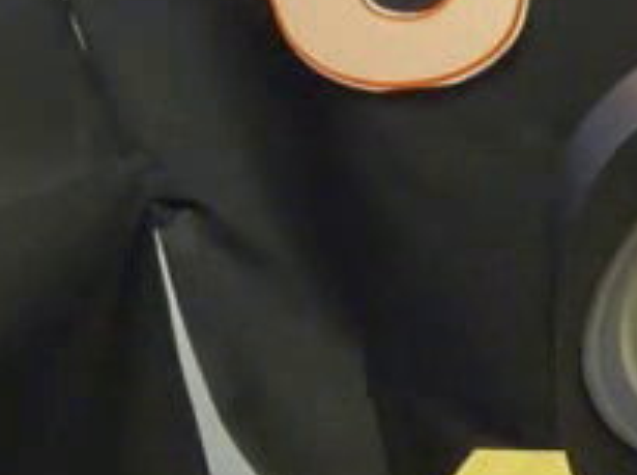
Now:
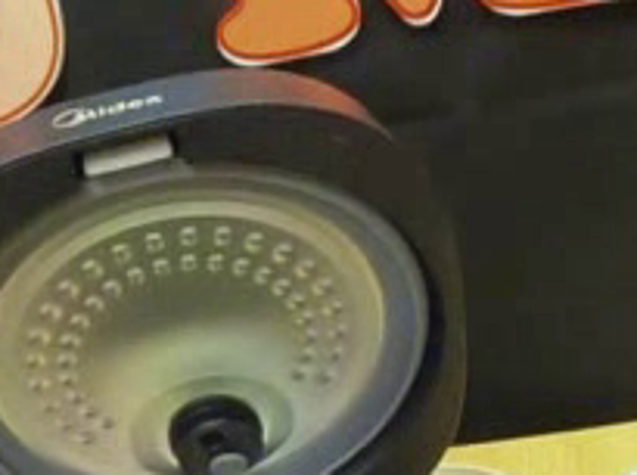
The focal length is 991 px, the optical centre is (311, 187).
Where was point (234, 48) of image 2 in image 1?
out of view
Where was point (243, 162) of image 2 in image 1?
out of view
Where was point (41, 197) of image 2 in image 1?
out of view
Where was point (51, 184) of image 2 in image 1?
out of view
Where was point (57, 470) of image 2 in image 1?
out of view
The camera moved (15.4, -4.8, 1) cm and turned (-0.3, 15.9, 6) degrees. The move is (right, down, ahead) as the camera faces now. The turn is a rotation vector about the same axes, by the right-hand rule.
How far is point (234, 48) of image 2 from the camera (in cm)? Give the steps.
In image 1: out of view, so can't triangulate
Depth by eye ~ 80.6 cm
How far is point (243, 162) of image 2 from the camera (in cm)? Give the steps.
In image 1: out of view, so can't triangulate
Depth by eye ~ 34.6 cm
